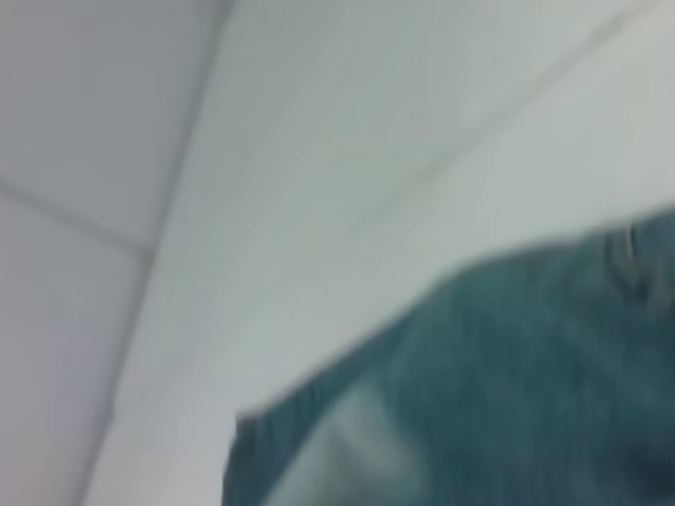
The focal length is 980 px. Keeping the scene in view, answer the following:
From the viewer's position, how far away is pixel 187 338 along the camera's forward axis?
0.880 m

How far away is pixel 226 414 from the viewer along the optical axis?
719 millimetres

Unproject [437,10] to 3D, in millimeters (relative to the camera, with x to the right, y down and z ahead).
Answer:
(67, -164, 658)

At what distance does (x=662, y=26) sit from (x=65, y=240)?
0.776 meters

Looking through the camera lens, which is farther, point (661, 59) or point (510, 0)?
point (510, 0)

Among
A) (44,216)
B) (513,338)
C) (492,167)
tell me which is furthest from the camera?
(44,216)

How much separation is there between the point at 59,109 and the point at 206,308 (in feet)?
1.259

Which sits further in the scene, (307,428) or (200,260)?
(200,260)

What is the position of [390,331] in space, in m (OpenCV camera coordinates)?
(0.026, 0.039, 0.486)

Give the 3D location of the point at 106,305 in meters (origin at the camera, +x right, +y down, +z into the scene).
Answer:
(-0.250, 0.057, 1.066)

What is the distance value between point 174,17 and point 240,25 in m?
0.099

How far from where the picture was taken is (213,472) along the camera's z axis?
69.7 centimetres

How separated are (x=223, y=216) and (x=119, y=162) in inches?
9.90

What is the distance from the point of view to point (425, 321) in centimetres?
42.1

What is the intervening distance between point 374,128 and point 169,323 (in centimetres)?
36.1

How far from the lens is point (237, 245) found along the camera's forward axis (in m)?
0.855

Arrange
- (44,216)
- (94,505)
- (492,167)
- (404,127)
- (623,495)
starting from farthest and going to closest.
(44,216), (94,505), (404,127), (492,167), (623,495)

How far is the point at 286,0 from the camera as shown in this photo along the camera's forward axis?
3.433 ft

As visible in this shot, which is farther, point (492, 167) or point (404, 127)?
point (404, 127)

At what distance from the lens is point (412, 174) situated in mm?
593

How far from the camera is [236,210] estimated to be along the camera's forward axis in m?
0.903

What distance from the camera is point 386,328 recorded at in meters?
0.494

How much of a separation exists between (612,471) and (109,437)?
720 mm
